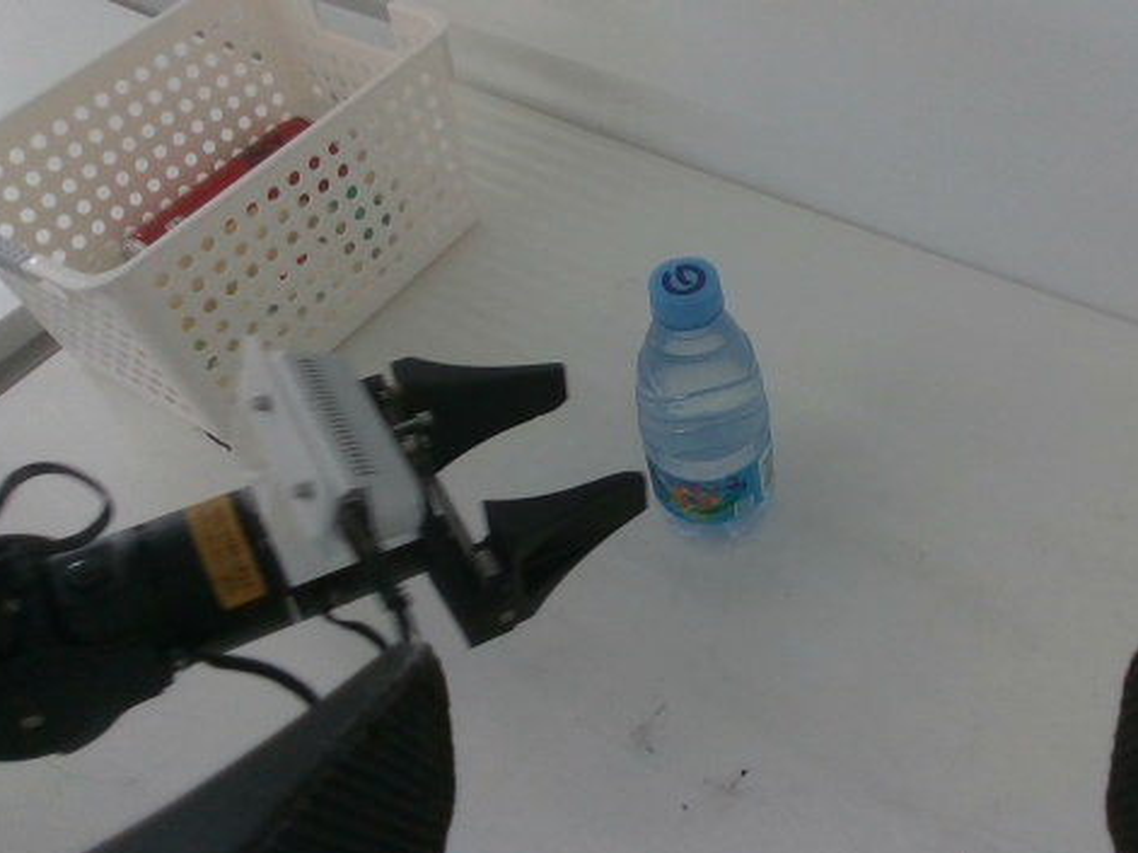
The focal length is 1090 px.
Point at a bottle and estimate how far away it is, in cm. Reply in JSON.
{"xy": [704, 414], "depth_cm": 50.6}
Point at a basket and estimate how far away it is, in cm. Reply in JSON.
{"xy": [279, 267], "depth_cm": 61.1}
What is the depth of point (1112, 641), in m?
0.54
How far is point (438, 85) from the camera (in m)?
0.66
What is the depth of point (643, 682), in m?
0.54
